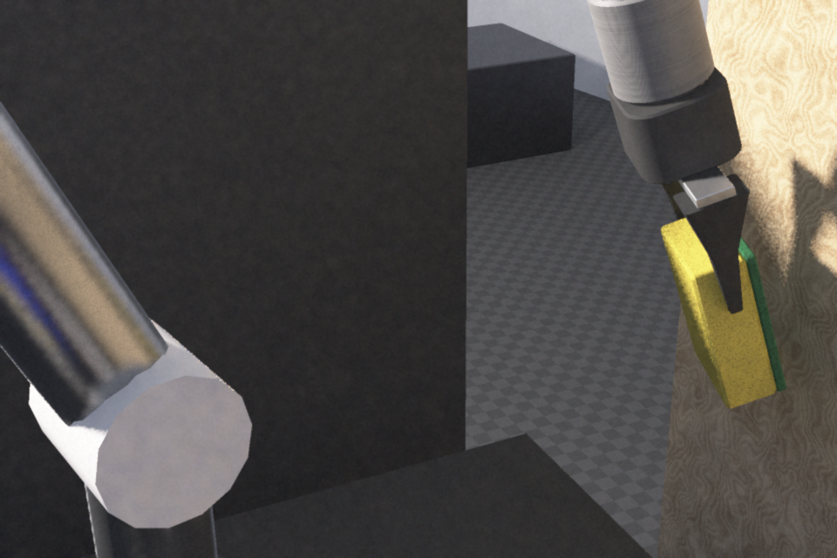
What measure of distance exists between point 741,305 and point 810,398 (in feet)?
0.376

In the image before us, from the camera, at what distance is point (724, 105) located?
62.2cm

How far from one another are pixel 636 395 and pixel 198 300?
1558mm

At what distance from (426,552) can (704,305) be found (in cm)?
22.2

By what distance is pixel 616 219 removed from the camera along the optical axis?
119.27 inches

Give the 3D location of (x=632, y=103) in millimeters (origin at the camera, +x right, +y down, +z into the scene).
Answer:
(115, -95, 634)

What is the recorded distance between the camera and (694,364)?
85.8 cm

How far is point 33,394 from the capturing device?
1.654 ft

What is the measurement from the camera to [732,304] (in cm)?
67.5

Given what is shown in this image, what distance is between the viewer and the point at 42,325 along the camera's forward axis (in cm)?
43.3

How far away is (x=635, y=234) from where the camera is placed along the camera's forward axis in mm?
2936

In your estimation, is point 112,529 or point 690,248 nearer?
point 112,529

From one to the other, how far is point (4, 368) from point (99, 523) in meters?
0.300

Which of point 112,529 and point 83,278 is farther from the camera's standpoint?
point 112,529

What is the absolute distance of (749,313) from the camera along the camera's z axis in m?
0.687

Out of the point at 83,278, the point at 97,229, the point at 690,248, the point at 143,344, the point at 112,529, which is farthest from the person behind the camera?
the point at 97,229

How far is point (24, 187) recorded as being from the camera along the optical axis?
0.413 m

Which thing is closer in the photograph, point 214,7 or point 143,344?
point 143,344

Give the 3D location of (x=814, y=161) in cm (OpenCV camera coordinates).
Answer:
(23.7, -7.0, 70.5)

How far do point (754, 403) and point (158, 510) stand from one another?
467mm

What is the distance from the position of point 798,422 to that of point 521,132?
2.701m

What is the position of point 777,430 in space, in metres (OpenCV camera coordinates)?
(0.240, 0.101, 0.786)

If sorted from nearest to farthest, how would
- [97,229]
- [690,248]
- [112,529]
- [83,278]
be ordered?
[83,278]
[112,529]
[690,248]
[97,229]
